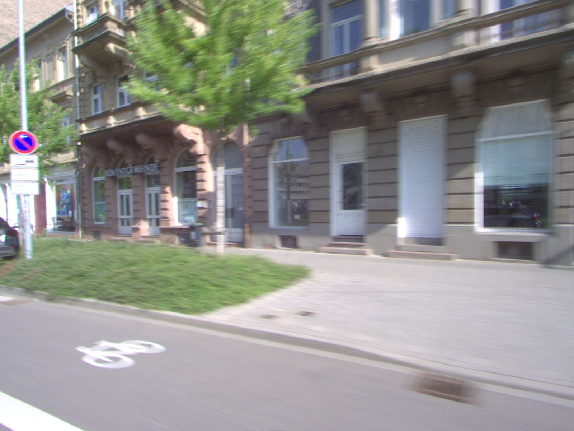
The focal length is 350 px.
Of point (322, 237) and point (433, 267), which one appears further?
point (322, 237)

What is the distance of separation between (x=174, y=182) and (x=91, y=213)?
22.5 feet

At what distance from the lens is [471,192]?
942 centimetres

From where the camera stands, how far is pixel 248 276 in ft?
22.7

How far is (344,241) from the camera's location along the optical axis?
11.5m

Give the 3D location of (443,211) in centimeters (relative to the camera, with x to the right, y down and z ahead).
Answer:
(443, -10, 1012)

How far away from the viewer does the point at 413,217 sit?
10540 millimetres

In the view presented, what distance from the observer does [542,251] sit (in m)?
8.65

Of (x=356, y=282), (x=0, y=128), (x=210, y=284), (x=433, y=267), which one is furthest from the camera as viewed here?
(x=0, y=128)

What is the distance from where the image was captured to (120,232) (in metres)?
17.7

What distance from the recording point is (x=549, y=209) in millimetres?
10737

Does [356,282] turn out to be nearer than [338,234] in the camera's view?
Yes

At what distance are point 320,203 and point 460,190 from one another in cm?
414

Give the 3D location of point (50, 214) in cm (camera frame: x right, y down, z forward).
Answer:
(-1489, -7, 2172)

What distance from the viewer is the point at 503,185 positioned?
9.41 metres

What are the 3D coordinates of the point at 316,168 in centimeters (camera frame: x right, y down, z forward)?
(96, -150, 1178)

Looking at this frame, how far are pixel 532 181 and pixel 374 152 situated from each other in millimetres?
4037

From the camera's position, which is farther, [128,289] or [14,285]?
[14,285]

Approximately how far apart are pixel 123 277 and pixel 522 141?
9.90 metres

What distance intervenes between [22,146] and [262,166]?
716cm

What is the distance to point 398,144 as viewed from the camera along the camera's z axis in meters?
10.4

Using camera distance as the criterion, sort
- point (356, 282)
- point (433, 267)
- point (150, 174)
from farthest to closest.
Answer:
point (150, 174) → point (433, 267) → point (356, 282)

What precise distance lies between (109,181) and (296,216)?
10.1 meters
